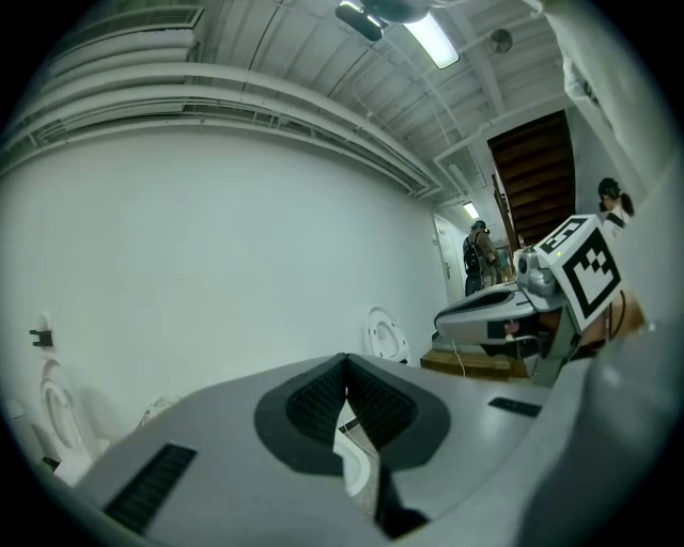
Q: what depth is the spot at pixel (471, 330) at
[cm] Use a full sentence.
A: The spot at pixel (471, 330) appears at a camera distance of 11.2cm.
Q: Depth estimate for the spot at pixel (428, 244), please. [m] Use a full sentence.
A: The spot at pixel (428, 244) has a depth from the camera of 2.339m.
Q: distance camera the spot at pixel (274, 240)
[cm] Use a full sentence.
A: The spot at pixel (274, 240) appears at a camera distance of 99.9cm.
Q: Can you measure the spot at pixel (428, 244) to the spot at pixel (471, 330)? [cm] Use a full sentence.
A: In the real scene, the spot at pixel (428, 244) and the spot at pixel (471, 330) are separated by 260.4cm, point to point.
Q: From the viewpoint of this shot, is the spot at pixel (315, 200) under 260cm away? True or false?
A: true
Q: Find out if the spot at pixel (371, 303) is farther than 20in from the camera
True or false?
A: true
